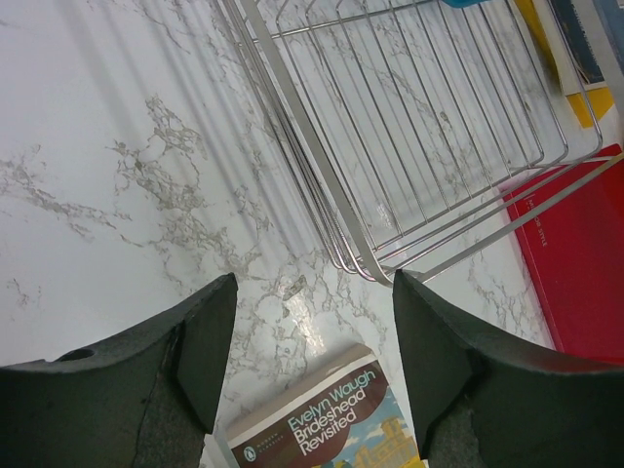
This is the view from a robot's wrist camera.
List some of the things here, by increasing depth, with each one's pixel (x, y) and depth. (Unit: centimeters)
- metal wire rack: [401, 130]; 37.7 cm
- red book: [573, 252]; 43.5 cm
- yellow book: [601, 99]; 48.9 cm

